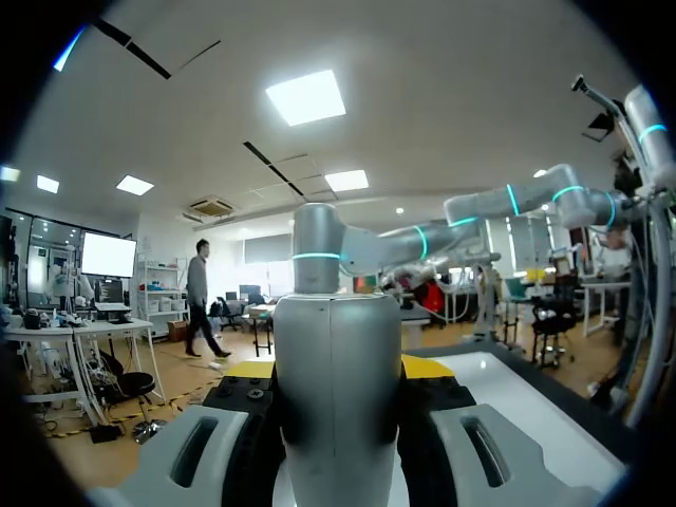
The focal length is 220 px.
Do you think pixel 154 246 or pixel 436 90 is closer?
pixel 436 90

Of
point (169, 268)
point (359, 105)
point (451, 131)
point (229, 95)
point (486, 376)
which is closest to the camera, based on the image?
point (486, 376)

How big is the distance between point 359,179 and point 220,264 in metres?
4.012

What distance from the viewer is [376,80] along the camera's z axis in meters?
1.425

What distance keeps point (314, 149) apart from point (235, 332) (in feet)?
13.861

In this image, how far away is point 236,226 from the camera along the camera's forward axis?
15.184 ft

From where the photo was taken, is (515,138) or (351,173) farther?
(351,173)

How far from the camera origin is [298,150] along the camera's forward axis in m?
2.438

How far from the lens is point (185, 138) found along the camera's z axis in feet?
5.598

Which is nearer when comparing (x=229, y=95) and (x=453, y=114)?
(x=229, y=95)

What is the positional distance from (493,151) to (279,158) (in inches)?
114.87

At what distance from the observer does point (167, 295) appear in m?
3.569

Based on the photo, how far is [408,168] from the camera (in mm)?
3015

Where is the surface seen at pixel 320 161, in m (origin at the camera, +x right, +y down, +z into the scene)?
(-0.304, -1.330, 2.747)

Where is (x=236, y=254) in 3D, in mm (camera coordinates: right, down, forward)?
(-2887, -197, 5531)

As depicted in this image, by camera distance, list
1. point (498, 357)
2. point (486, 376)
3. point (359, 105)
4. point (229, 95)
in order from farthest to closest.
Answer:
point (359, 105)
point (229, 95)
point (498, 357)
point (486, 376)

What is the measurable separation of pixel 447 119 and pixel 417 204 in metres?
2.441

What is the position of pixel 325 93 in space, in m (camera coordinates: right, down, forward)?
(-0.150, -1.429, 1.507)

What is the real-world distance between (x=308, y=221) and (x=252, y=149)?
2.376m

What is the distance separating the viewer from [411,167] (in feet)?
9.833

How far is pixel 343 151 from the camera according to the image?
2568 millimetres

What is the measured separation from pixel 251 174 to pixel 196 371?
274.1 cm

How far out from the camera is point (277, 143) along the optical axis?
7.309ft
